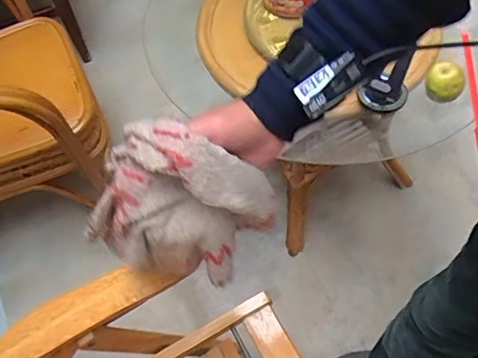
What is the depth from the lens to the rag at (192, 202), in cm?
55.6
